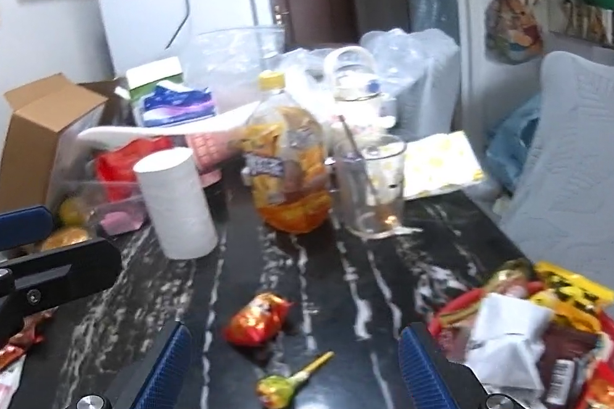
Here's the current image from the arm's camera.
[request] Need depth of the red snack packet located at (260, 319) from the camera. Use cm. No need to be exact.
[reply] 33 cm
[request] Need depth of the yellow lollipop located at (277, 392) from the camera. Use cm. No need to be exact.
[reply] 27 cm
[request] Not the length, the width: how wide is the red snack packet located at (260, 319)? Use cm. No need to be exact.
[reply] 4 cm
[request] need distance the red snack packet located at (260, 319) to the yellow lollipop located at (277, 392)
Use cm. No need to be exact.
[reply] 8 cm
